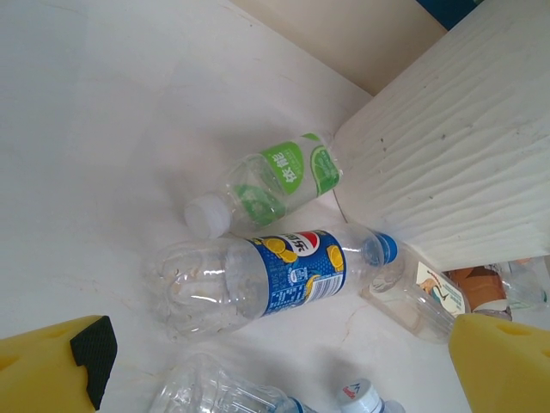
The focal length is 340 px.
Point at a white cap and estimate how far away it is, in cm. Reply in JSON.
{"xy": [207, 214], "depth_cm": 22.9}
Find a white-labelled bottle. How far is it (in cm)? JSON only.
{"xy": [268, 184], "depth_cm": 25.4}
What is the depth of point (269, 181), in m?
0.255
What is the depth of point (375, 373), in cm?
31.6
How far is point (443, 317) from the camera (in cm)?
32.4
